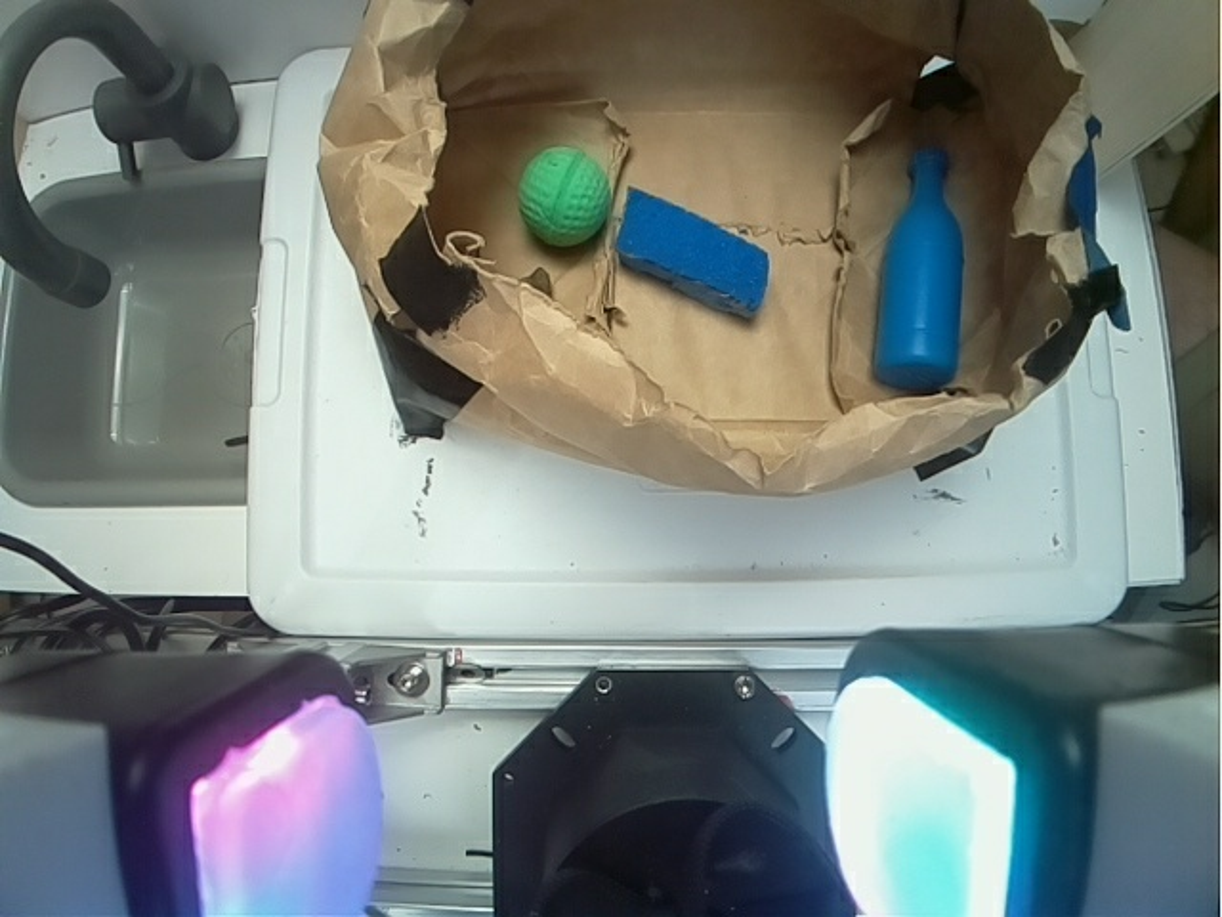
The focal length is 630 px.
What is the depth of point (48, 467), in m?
0.31
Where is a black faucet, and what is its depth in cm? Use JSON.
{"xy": [115, 96], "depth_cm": 28.0}
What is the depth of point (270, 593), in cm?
28.4
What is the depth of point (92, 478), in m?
0.31
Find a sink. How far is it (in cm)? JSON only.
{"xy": [115, 363], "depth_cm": 32.6}
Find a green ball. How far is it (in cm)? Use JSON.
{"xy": [566, 195], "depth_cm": 25.7}
